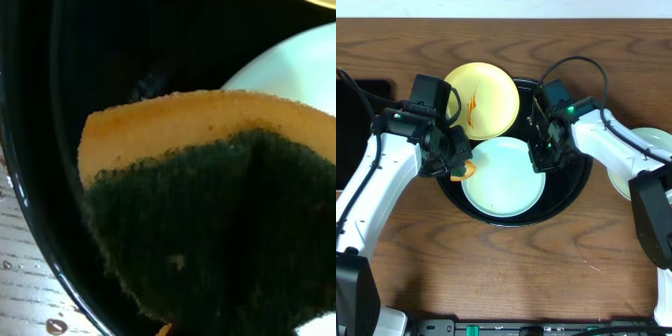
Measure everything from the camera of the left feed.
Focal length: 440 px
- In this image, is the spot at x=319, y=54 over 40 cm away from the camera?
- no
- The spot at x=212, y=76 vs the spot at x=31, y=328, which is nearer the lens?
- Comparing the spot at x=212, y=76 with the spot at x=31, y=328, the nearer to the camera is the spot at x=212, y=76.
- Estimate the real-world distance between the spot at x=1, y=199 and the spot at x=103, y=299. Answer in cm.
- Between the spot at x=1, y=199 and the spot at x=103, y=299, the distance is 5.9 cm.
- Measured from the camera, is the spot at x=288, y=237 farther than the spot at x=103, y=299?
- no
